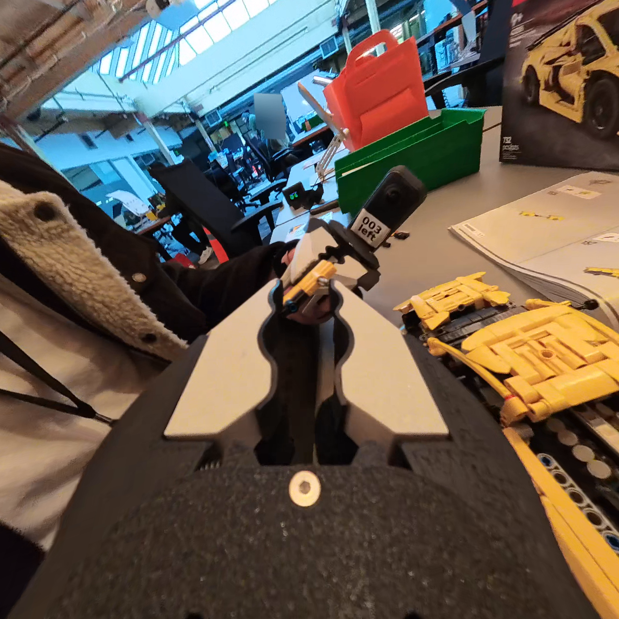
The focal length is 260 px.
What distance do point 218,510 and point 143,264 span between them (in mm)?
352

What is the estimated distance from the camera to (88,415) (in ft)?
0.801

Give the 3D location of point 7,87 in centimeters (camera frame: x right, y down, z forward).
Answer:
(-431.4, -317.5, 371.4)

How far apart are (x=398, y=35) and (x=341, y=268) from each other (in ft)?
21.605

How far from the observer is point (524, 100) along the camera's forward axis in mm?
417

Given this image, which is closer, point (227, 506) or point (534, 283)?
point (227, 506)

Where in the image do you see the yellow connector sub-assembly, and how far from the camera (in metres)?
(309, 280), 0.163 metres

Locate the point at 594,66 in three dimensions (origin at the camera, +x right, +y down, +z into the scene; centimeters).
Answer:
(35.5, -30.2, 32.3)

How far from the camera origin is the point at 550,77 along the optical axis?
371 millimetres

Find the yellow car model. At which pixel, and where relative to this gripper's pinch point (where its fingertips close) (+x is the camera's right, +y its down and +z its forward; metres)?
(522,351), offset (0.128, 0.040, 0.003)

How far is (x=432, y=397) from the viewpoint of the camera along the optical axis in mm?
72

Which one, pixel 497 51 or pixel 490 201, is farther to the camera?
pixel 497 51

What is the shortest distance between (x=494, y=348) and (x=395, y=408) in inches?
5.26

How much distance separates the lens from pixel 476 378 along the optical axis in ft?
0.634

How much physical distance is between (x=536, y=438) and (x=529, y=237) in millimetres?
268

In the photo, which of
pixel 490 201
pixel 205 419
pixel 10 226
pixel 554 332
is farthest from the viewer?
pixel 490 201

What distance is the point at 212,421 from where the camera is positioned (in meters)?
0.066

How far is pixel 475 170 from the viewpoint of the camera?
52.1cm

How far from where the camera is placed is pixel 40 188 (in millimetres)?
262
